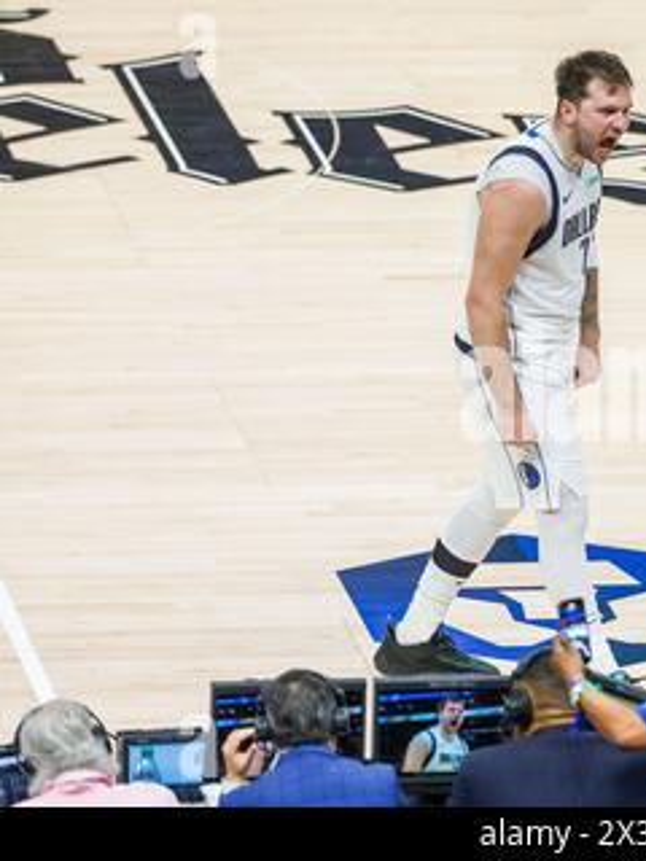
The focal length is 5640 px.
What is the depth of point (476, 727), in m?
14.867
